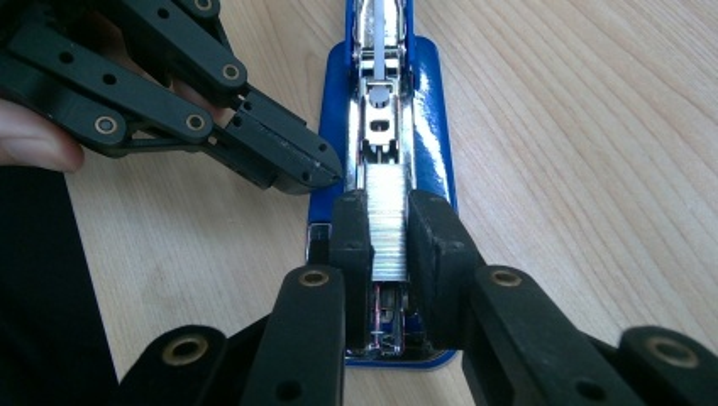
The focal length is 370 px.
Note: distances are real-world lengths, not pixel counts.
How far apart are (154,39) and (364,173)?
74 mm

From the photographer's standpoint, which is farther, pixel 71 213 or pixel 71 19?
pixel 71 213

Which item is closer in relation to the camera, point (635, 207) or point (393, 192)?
point (393, 192)

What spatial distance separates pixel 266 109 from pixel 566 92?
12.6cm

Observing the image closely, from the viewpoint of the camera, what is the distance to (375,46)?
5.31 inches

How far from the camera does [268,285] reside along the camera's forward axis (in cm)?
14.6

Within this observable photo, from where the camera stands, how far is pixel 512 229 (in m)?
0.142

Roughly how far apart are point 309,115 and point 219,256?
72 millimetres

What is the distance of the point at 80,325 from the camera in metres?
0.150

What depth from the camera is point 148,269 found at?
6.02 inches

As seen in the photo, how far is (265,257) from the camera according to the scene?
0.489 feet

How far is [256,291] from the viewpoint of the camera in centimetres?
14.5

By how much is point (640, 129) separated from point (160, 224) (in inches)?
8.06

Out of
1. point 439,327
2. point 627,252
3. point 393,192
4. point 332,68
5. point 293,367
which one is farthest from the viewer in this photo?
point 332,68

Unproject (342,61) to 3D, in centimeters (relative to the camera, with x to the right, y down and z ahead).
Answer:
(-0.7, -6.1, 16.0)

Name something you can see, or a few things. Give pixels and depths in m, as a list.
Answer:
- open blue stapler (427, 127): 0.144 m
- staple strip (386, 225): 0.098 m

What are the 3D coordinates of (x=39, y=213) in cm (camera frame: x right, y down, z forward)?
(-14.6, 0.5, 16.7)

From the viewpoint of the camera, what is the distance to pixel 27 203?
170 mm
